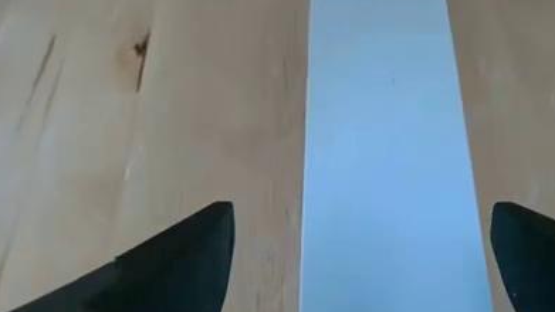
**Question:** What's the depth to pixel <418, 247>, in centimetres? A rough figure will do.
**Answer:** Roughly 12 cm from the viewpoint.

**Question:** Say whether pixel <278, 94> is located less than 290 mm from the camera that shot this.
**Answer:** Yes.

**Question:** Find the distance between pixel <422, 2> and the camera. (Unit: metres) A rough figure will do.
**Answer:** 0.16 m from the camera.

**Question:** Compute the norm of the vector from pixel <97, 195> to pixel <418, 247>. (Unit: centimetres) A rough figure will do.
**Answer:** They're about 14 cm apart.

